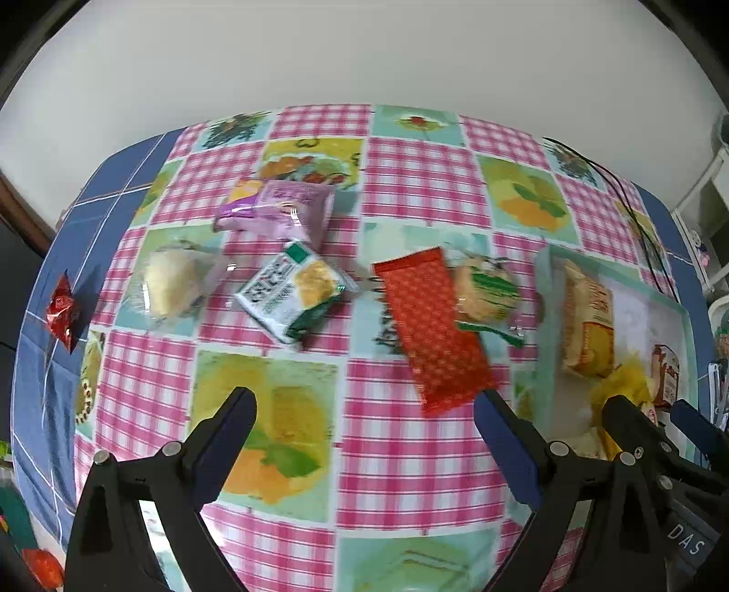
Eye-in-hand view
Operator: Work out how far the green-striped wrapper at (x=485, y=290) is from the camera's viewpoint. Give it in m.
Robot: Estimated at 0.185 m.
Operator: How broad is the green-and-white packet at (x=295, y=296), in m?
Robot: Around 0.063 m across.
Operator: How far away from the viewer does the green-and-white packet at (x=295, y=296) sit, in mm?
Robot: Somewhere near 184 mm.
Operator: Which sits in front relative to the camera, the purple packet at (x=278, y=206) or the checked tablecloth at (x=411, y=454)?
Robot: Closer: the checked tablecloth
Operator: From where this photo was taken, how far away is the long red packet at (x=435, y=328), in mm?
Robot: It's roughly 191 mm from the lens.
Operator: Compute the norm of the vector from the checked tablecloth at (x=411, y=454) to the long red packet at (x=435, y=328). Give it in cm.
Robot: It comes to 8.9 cm.
